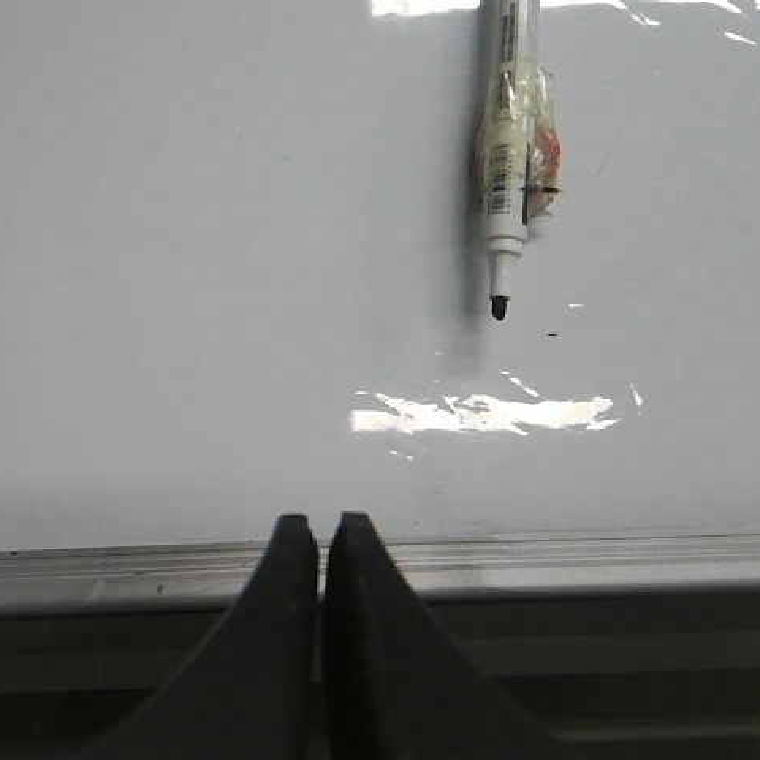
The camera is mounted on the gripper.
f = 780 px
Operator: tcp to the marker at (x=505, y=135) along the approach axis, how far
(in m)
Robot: 0.16
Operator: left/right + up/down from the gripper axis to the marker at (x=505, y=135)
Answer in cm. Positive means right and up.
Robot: (6, 5)
